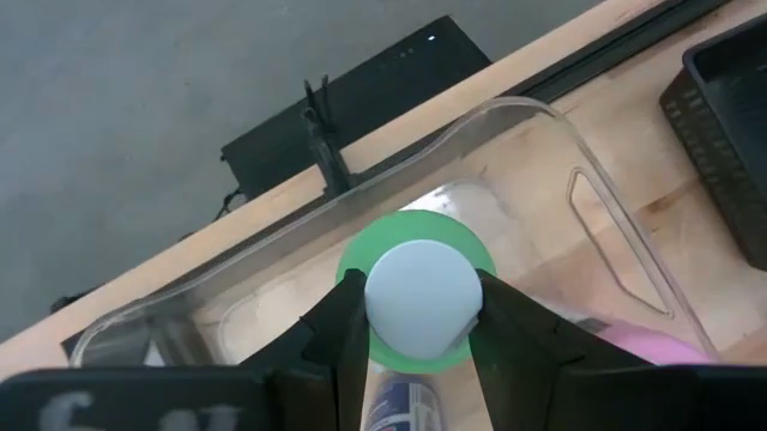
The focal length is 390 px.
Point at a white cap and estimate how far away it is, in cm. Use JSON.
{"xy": [424, 286], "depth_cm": 9.0}
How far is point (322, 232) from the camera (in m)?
0.263
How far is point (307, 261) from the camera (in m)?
0.276
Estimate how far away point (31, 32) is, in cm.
124.4
